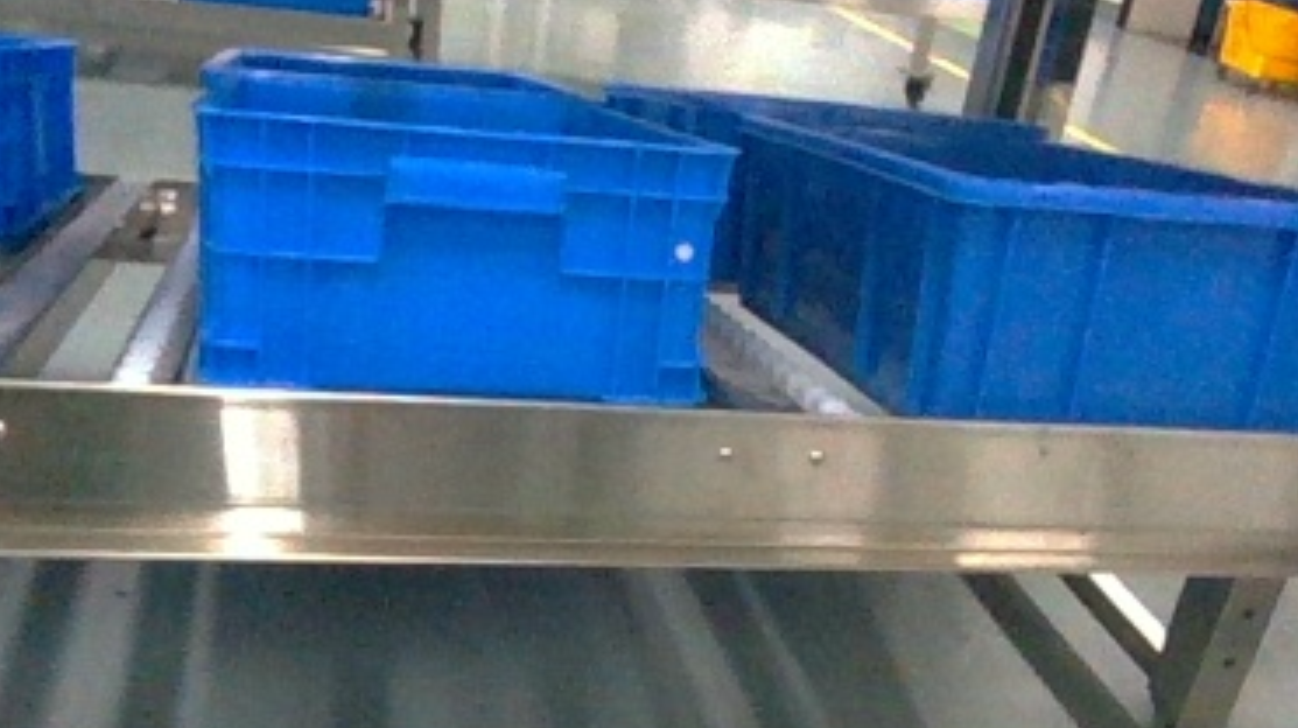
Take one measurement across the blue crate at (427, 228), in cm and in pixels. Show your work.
Actual span ≈ 28.8 cm
Opposite edges: (208, 216), (708, 245)
Span in the image = √((708 - 208)² + (245 - 216)²) = 501 px
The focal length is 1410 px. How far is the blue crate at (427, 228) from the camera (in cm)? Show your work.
Distance from the camera = focal length · actual span / span in the image = 1410 · 28.8 / 501 = 81.1 cm
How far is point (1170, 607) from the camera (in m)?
1.51
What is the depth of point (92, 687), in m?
1.13
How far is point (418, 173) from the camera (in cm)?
78.3
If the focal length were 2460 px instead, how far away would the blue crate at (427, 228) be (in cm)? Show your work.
Distance from the camera = focal length · actual span / span in the image = 2460 · 28.8 / 501 = 141.4 cm
